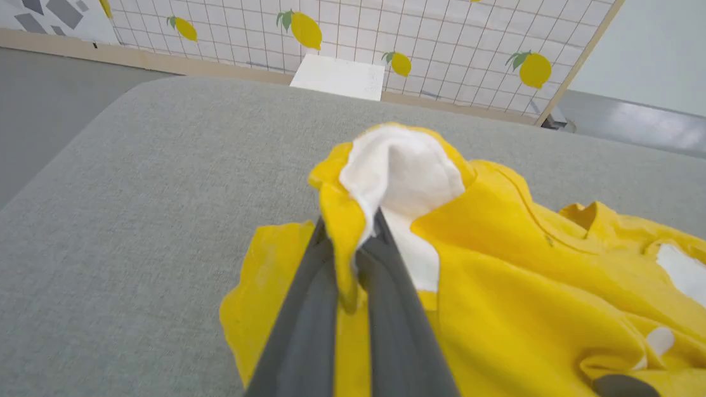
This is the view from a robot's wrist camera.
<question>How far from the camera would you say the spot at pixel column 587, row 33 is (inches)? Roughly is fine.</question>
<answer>27 inches</answer>
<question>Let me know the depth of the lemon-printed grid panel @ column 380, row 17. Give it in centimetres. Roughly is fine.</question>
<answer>72 centimetres</answer>
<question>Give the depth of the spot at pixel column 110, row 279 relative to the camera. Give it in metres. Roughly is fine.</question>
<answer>0.20 metres</answer>
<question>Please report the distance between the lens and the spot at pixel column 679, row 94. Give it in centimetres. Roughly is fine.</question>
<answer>95 centimetres</answer>
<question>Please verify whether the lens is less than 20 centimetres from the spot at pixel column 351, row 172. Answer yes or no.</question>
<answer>Yes</answer>
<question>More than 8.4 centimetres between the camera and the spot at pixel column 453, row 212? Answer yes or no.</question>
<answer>Yes</answer>
